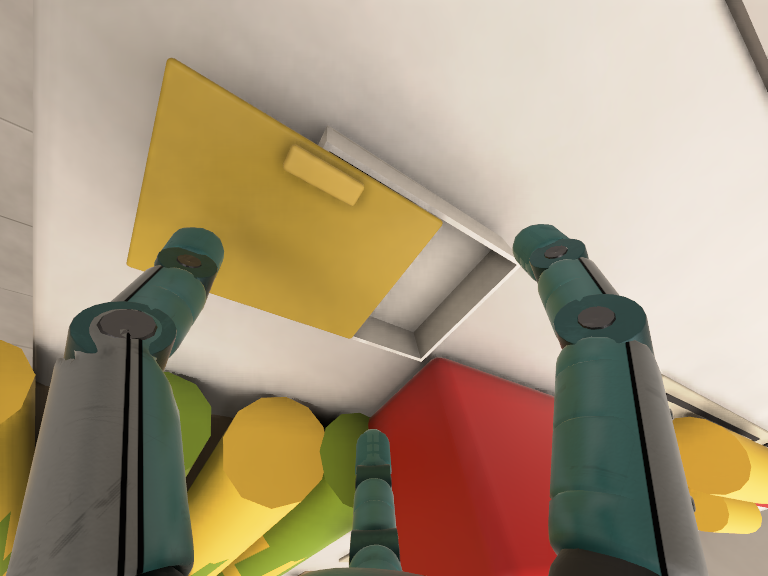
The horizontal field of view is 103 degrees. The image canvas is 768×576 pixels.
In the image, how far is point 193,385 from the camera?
280 mm

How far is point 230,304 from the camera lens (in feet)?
0.787

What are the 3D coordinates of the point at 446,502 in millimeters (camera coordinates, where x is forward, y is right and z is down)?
(229, 47, 160)

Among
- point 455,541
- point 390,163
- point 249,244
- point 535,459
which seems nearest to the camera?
point 249,244

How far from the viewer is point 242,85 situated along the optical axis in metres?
0.155

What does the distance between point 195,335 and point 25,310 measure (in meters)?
1.380

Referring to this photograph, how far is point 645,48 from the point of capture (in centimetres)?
16.7

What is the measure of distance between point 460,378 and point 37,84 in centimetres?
33.5

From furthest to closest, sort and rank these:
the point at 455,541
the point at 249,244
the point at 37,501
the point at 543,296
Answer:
the point at 455,541, the point at 249,244, the point at 543,296, the point at 37,501

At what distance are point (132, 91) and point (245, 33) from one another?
6.4cm

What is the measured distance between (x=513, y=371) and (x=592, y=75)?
0.282 meters

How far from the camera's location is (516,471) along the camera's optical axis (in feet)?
0.796

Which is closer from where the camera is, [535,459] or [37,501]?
[37,501]

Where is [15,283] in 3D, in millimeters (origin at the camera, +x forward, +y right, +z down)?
(1011, -1216, -15)

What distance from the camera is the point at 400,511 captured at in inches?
10.40

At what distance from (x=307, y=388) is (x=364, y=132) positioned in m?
0.253

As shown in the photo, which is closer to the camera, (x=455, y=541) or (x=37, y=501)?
(x=37, y=501)

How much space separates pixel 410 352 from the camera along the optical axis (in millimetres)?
246

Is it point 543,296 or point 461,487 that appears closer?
point 543,296

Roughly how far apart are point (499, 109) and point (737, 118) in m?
0.163

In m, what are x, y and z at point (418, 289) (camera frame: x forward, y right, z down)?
(0.239, 0.027, 0.001)

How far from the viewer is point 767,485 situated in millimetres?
434

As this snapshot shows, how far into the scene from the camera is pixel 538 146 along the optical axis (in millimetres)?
193
